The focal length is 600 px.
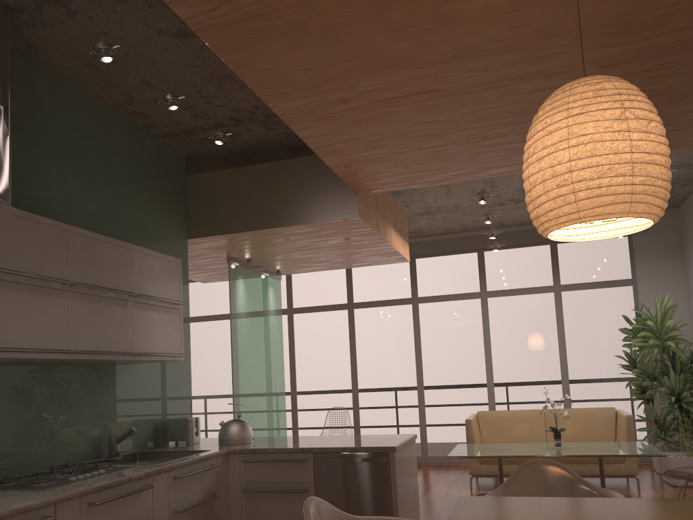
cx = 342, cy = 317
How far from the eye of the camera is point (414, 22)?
8.05 ft

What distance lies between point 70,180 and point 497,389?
6483 mm

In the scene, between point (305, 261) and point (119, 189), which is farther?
point (305, 261)

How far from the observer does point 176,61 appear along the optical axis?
3.79 m

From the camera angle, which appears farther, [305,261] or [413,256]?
[413,256]

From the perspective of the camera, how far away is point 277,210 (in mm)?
4996

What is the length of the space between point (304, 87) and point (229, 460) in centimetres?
253

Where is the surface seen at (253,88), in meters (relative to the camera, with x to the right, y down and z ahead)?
(-0.44, -1.13, 2.94)

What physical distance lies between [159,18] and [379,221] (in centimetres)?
265

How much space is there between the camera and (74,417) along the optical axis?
12.4 feet

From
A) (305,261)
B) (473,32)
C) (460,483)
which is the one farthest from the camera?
(460,483)

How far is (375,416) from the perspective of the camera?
9.11 metres

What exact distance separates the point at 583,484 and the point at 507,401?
18.3ft

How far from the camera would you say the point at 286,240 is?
5462mm

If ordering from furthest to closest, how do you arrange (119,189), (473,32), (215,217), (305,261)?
(305,261), (215,217), (119,189), (473,32)

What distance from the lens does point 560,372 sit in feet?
27.5

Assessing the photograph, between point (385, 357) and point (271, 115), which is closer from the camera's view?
point (271, 115)

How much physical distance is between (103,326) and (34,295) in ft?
1.75

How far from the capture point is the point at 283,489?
4.00m

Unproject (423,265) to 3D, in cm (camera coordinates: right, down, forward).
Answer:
(124, -80, 907)

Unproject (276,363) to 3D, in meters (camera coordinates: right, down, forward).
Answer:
(-0.77, 0.53, 6.96)

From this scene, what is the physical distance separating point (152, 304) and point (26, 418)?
1.04 m

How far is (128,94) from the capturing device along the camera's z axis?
4.18 metres
